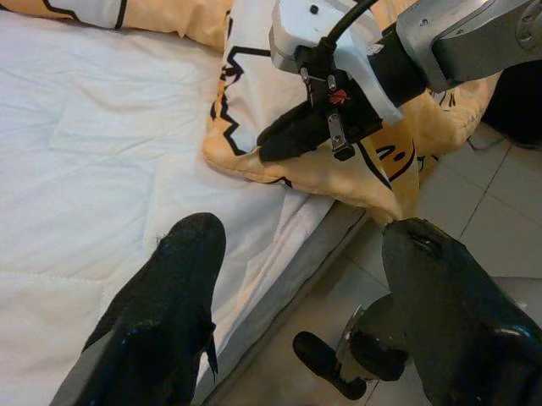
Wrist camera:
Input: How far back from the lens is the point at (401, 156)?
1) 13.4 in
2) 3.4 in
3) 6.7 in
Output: 1
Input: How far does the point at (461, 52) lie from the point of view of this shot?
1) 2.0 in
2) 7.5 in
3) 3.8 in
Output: 2
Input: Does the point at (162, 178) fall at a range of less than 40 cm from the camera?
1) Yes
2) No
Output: 1
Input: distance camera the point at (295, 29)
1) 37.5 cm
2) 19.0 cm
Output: 2
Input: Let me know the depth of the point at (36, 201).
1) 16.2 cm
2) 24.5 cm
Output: 2
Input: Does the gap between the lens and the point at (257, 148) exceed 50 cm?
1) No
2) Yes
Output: 1
